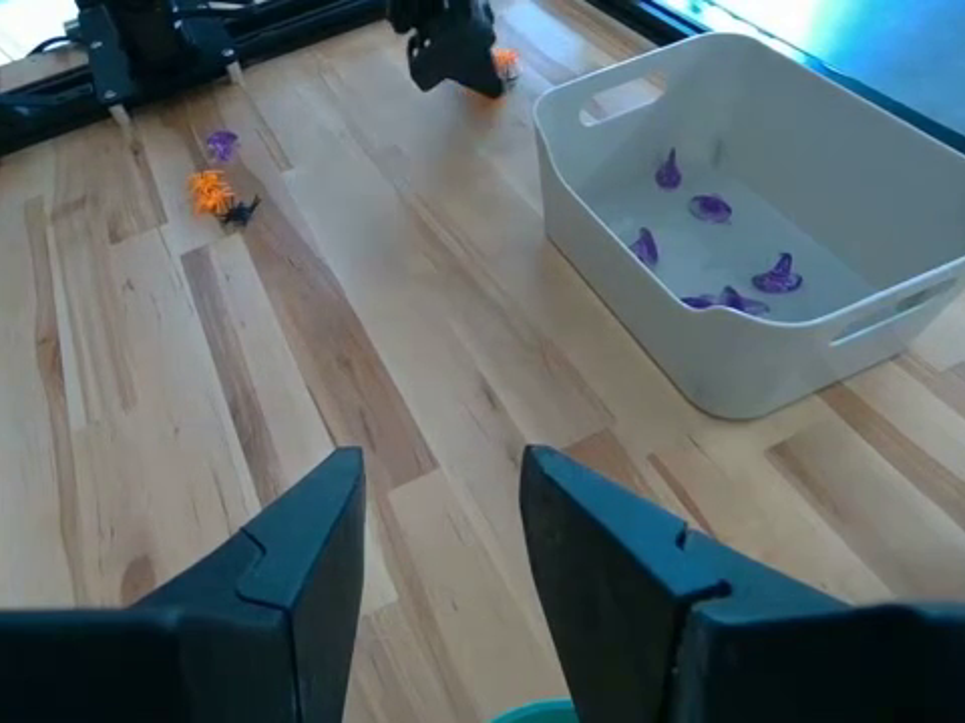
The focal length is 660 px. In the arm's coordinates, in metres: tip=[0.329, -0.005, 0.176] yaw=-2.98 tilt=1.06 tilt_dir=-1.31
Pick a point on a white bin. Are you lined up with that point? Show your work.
White bin: at (849, 191)
Going straight down, the gripper lands at: (502, 715)
Error right in the picture ≈ 0.206 m
Error up in the picture ≈ 0.229 m
Picture right, in the arm's axes = (cos(yaw), sin(yaw)) = (cos(-2.98), sin(-2.98)) = (-0.987, -0.161)
Picture up, in the arm's axes = (-sin(yaw), cos(yaw)) = (0.161, -0.987)
Move = error right × picture right + error up × picture up = 0.206 × (-0.987, -0.161) + 0.229 × (0.161, -0.987) = (-0.166, -0.259) m
Goal = tip + move = (0.329, -0.005) + (-0.166, -0.259) = (0.163, -0.264) m
Length of the move = √((-0.166)² + (-0.259)²) = 0.308 m
Lined up (within 0.02 m)? 0.308 ≥ 0.02, so no
